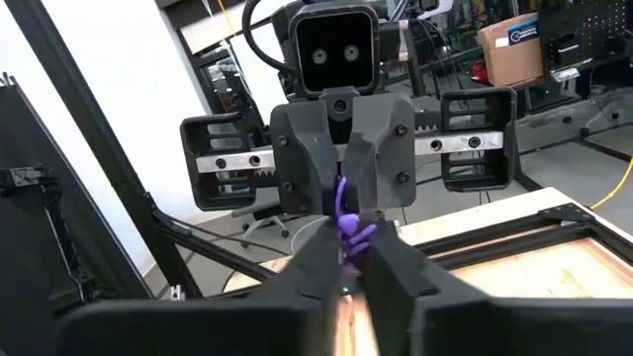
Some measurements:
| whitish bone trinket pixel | not in this picture |
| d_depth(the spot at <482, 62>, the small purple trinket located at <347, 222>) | 2200 mm |
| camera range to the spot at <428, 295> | 59 mm |
